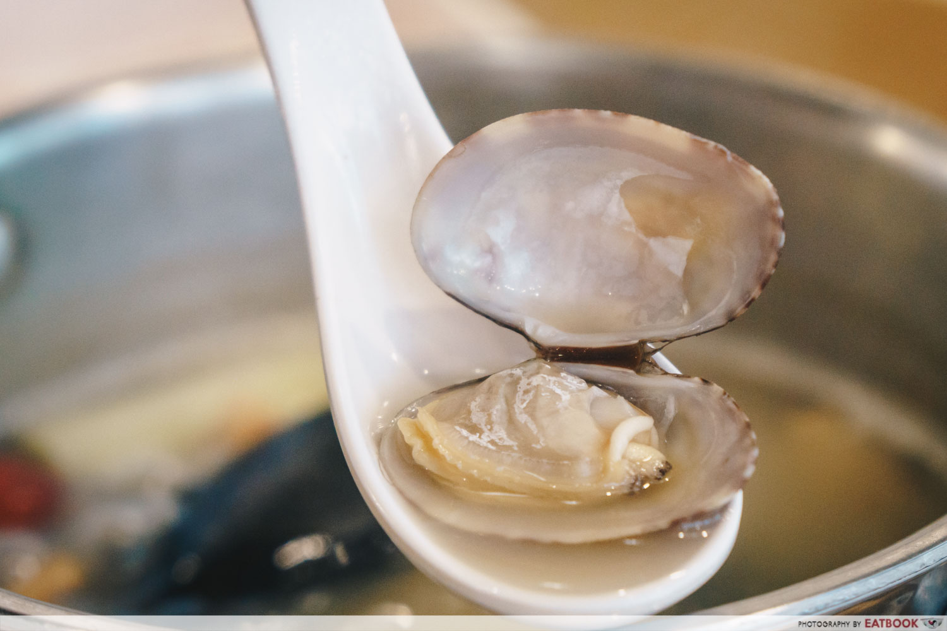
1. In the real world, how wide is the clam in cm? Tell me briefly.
Just about 3.9 centimetres.
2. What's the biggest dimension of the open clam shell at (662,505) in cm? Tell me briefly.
Best guess, 3.5 centimetres.
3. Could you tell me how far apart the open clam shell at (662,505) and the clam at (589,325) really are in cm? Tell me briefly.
Roughly 2.6 centimetres in a straight line.
